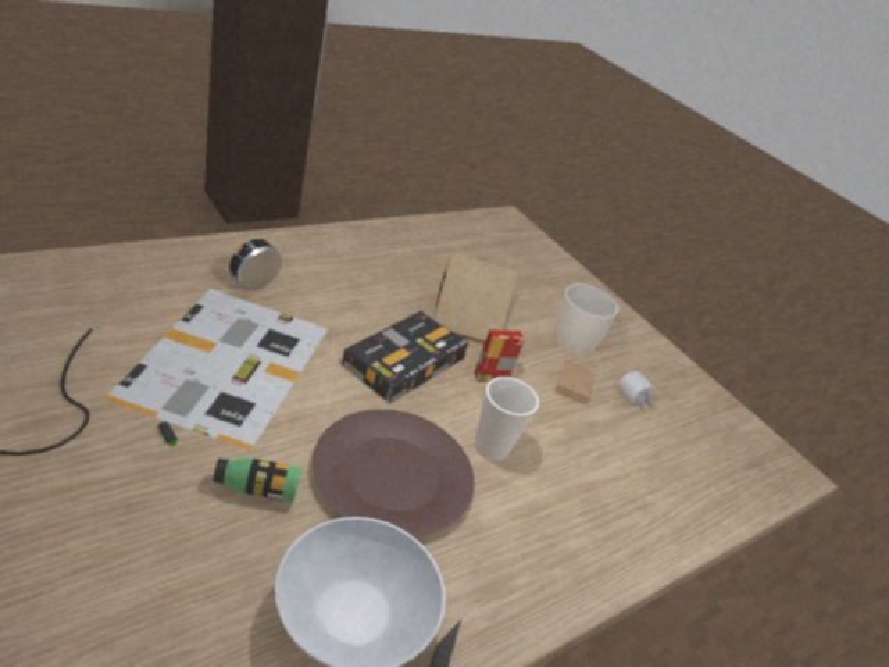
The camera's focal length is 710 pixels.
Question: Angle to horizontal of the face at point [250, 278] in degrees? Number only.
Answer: 89

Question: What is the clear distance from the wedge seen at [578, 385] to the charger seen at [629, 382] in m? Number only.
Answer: 0.045

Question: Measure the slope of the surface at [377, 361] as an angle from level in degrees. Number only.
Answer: 1

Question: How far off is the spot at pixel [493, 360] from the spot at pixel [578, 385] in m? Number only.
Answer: 0.166

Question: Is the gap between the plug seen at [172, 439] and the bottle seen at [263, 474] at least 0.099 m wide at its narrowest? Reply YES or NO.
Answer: NO

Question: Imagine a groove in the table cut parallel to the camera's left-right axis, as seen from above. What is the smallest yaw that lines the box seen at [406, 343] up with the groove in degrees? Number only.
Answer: 50

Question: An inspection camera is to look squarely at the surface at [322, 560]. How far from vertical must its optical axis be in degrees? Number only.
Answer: 41

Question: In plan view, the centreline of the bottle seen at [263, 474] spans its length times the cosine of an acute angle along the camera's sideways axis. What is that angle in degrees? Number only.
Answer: 1

